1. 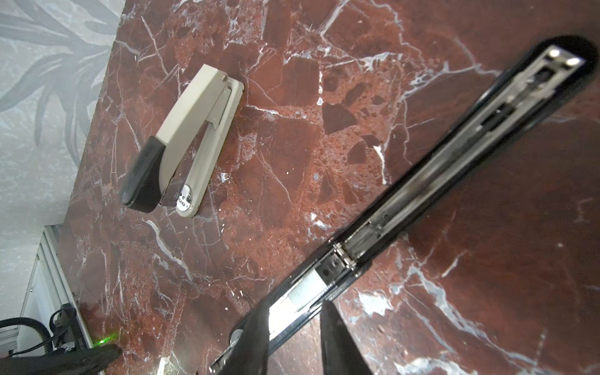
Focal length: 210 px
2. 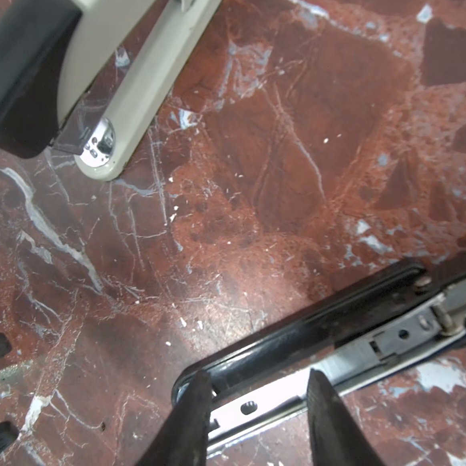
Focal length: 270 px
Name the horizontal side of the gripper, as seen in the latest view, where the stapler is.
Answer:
Left.
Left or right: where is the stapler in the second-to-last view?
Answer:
Left.
